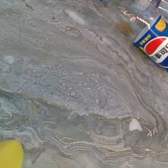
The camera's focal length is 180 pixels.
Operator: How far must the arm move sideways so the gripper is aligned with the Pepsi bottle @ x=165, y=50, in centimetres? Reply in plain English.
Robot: Looks like 8.0 centimetres to the right.
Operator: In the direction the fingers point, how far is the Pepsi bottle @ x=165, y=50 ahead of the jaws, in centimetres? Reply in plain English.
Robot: 18.4 centimetres.
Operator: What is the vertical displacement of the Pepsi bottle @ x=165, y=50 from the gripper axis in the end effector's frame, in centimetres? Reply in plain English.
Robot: Just 0.2 centimetres up.
